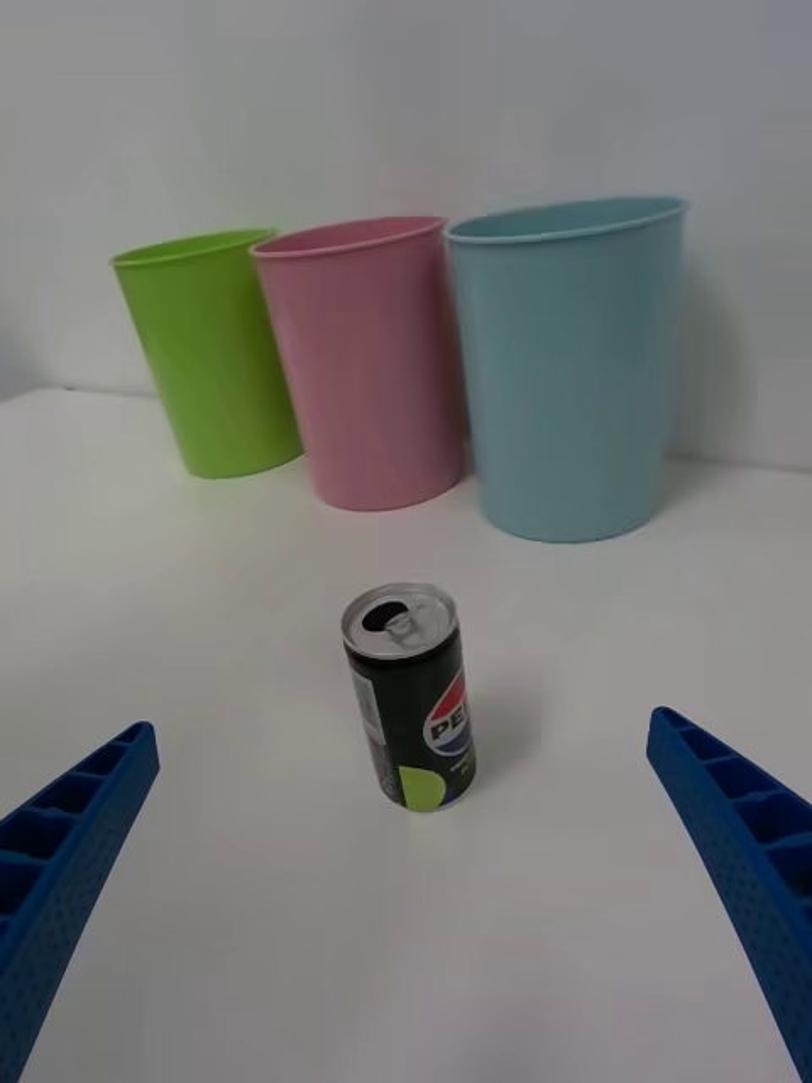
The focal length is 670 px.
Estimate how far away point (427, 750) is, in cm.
30.3
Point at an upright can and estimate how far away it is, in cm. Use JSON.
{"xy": [410, 698], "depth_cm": 28.5}
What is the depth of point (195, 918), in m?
0.294
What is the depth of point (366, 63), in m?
0.572
